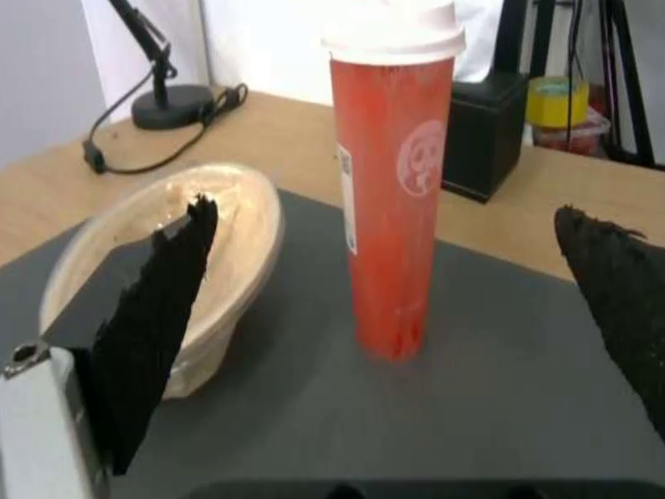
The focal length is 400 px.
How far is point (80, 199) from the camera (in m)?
0.512
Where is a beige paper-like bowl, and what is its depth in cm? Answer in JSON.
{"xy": [247, 220], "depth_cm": 37.1}
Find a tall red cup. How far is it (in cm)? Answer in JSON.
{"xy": [391, 106], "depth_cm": 22.3}
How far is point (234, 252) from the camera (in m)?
0.366
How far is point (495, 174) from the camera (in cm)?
48.5
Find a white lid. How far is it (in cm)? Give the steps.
Position in the image: (407, 31)
Edges: (327, 29), (463, 31)
Apparent size = √((463 - 327)² + (31 - 29)²) = 136 px
Physical size ≈ 7.6 cm
Depth = focal length · physical size / apparent size = 400 · 7.6 / 136 = 22.4 cm
